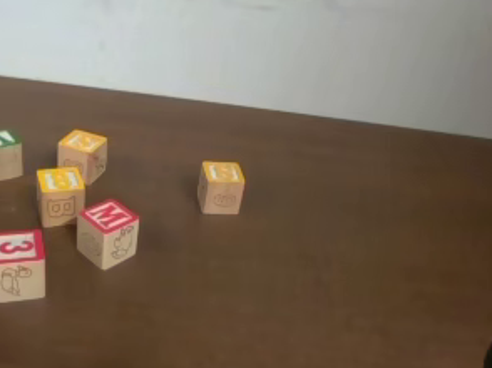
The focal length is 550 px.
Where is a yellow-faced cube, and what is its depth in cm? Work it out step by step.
Position in the image: (61, 186)
Endpoints: (61, 168), (61, 224)
Size in the image = 224 - 168 = 56 px
True size ≈ 4.1 cm
Depth = focal length * true size / size in the image = 550 * 4.1 / 56 = 40.3 cm
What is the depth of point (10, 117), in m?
0.532
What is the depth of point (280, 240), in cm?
41.5
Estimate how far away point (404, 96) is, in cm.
61.7
